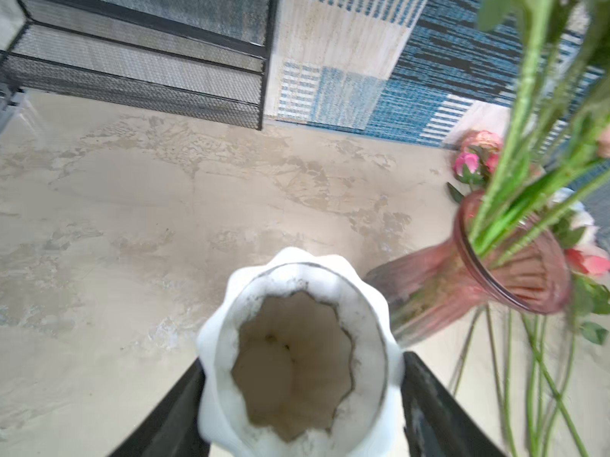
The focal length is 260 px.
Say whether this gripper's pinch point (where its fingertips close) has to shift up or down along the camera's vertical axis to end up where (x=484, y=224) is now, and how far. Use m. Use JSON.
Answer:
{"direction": "up", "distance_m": 0.051}

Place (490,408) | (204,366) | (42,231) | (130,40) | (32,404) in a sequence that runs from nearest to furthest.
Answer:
(204,366) → (32,404) → (42,231) → (490,408) → (130,40)

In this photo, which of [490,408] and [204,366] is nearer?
[204,366]

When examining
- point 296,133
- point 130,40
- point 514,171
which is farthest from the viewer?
point 296,133

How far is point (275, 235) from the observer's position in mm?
392

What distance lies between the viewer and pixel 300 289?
0.11 meters

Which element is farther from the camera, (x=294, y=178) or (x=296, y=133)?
(x=296, y=133)

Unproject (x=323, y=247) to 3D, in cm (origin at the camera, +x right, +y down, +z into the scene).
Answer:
(2.9, 2.7, 40.2)

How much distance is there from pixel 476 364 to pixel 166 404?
0.44m

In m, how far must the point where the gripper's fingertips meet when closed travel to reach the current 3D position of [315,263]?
0.04

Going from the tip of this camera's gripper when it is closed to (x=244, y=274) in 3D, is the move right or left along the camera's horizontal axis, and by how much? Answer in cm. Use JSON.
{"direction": "left", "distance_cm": 2.4}

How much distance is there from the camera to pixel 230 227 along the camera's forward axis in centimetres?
38.1

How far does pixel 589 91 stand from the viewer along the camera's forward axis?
0.458 feet

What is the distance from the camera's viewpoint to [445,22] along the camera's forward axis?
1.316ft

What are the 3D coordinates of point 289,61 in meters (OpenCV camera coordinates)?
(-0.027, -0.272, 0.438)

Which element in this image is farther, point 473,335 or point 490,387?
point 473,335

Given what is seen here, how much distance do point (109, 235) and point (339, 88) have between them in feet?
1.43

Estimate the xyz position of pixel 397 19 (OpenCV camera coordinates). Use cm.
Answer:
(14.8, -31.2, 39.4)

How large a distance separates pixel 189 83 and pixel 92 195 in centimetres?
22.0

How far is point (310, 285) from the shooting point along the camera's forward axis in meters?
0.11

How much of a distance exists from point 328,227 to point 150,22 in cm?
37.9

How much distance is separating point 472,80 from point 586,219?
1.134ft

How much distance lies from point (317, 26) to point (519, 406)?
0.61 metres

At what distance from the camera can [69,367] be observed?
273 millimetres

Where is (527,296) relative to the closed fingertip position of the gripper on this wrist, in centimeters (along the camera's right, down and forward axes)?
(16.9, 0.1, 9.7)

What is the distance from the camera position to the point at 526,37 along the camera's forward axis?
0.10 metres

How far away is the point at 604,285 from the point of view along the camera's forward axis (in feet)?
1.71
